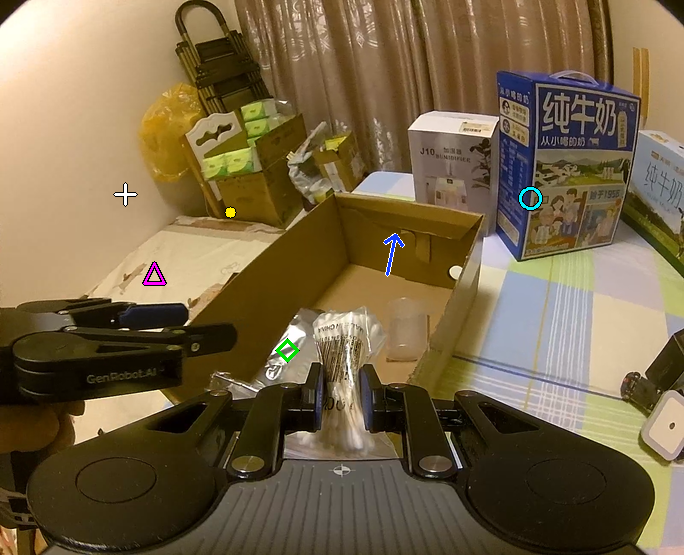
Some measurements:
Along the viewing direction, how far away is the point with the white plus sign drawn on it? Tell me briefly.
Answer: Approximately 126.4 cm.
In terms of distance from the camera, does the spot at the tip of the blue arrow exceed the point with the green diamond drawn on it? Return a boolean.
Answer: true
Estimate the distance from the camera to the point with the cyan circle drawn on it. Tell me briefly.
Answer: About 36.9 cm from the camera.
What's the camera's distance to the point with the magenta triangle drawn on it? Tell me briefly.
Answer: 118.6 cm or so.
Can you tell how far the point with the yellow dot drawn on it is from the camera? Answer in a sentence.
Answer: Its depth is about 130.6 cm.
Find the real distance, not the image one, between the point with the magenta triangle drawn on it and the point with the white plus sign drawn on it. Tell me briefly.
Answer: Close to 50.8 cm.
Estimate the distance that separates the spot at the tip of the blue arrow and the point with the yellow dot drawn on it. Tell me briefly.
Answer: Looks like 108.7 cm.
